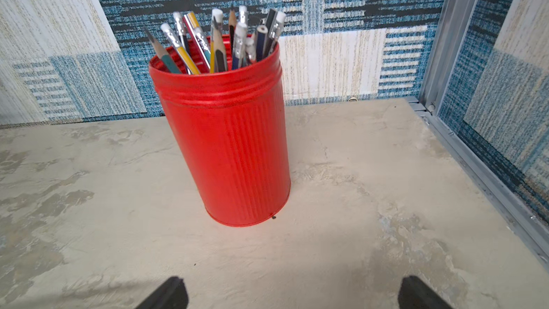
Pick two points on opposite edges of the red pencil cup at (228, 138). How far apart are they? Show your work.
True span ≈ 10.1 cm
Endpoints: (178, 143), (285, 133)
Apparent span = √((285 - 178)² + (143 - 133)²) = 107 px
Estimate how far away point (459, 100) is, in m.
0.392
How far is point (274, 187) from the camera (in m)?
0.256
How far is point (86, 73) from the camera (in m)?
0.435
